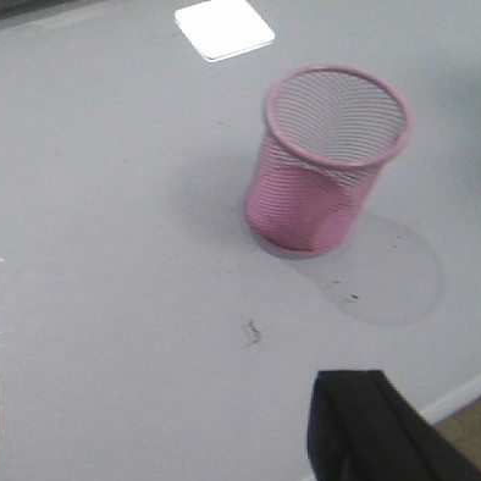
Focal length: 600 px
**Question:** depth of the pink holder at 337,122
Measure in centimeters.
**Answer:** The depth is 40.5 cm.

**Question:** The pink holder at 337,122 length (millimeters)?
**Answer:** It comes to about 126 mm.

